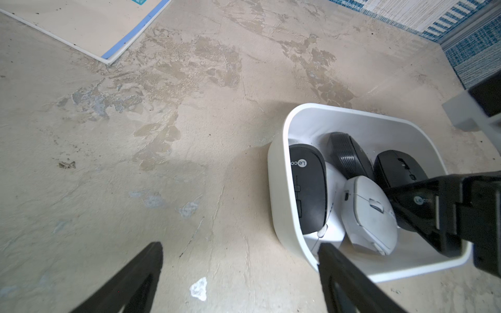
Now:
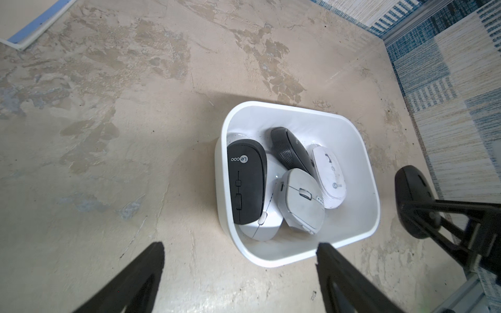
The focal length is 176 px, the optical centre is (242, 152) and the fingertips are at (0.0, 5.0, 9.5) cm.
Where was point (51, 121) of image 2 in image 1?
[127, 123]
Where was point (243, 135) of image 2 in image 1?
[297, 141]
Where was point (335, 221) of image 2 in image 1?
[407, 243]
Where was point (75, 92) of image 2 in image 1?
[146, 99]
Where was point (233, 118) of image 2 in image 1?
[293, 119]
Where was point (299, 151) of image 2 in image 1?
[363, 159]
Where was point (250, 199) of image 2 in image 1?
[311, 207]
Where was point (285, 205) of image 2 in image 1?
[353, 217]
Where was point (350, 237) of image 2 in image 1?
[425, 265]
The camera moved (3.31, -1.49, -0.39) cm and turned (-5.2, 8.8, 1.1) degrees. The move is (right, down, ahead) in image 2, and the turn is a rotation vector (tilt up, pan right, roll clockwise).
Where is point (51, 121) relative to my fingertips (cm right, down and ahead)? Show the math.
In image 1: (127, 123)
Lens distortion: small
With the camera's turn undone = (127, 123) rotated by (5.2, -8.8, -1.1) degrees = (80, 104)
Shift in x = 80 - 51 = 29 px
Pixels from centre = 80 - 242 = -162 px
Depth = (focal length * move right - pixels from centre * move ahead) / shift = (176 * 3.31 - (-162) * (-0.39)) / 29 = (582.56 - 63.18) / 29 = 519.38 / 29 = 17.9 cm
Right of the camera ~ -19.5 cm
Down from the camera ~ -2.9 cm
From the fingertips = (right, down, depth) - fingertips = (-19.5, -2.9, 17.9) - (0.0, 5.0, 9.5) = (-19.5, -7.9, 8.4) cm
Between the fingers? no
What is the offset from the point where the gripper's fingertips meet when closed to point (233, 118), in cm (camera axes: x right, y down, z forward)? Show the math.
In image 1: (293, 119)
Lens distortion: small
With the camera's turn undone = (293, 119) rotated by (5.2, -8.8, -1.1) degrees = (265, 103)
Shift in x = 265 - 233 = 32 px
Pixels from centre = 265 - 242 = 23 px
Depth = (focal length * move right - pixels from centre * move ahead) / shift = (176 * 3.31 - 23 * (-0.39)) / 32 = (582.56 - (-8.97)) / 32 = 591.53 / 32 = 18.5 cm
Right of the camera ~ -0.9 cm
Down from the camera ~ -3.4 cm
From the fingertips = (right, down, depth) - fingertips = (-0.9, -3.4, 18.5) - (0.0, 5.0, 9.5) = (-0.9, -8.4, 9.0) cm
Between the fingers? no
